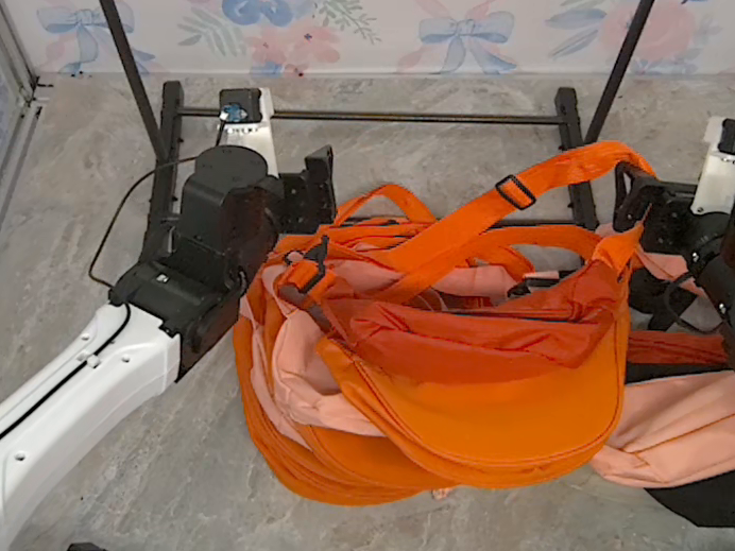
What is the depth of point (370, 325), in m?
0.74
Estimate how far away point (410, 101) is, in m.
1.21
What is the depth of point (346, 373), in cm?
75.8
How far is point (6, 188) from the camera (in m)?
1.14
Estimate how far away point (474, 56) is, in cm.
125.5
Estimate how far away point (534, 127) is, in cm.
118.7
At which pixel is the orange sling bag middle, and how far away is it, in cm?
(310, 470), 83.2 cm
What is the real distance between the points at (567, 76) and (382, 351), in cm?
65.8
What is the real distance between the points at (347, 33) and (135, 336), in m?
0.74
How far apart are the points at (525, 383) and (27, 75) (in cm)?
91.2
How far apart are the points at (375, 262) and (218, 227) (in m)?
0.37
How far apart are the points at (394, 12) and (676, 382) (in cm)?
64.6
